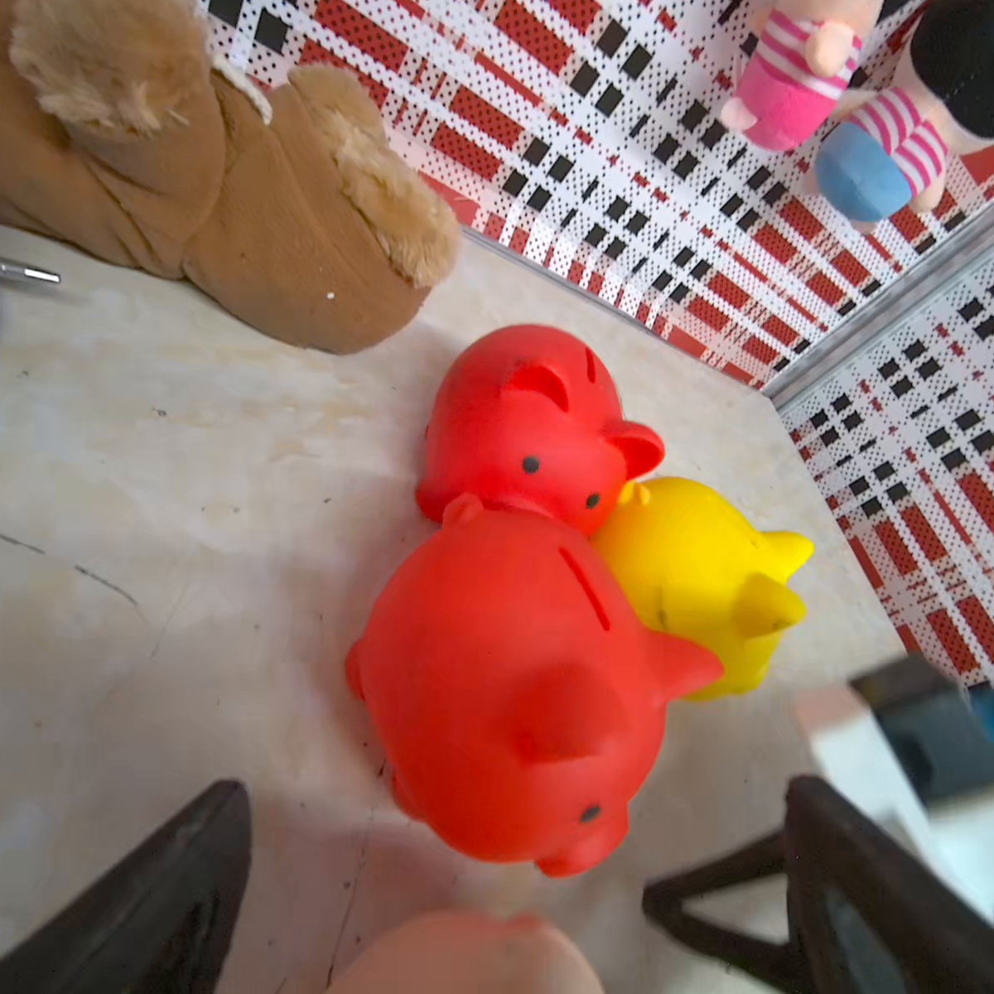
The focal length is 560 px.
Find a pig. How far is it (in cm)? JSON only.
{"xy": [513, 677], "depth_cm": 16.9}
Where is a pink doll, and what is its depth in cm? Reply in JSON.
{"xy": [800, 67], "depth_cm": 39.7}
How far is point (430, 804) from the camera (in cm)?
17.9
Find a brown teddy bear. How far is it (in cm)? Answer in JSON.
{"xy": [127, 150], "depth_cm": 19.1}
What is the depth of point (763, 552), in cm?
29.3
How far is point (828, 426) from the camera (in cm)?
80.4
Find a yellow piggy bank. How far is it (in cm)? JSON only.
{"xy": [701, 571], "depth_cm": 28.5}
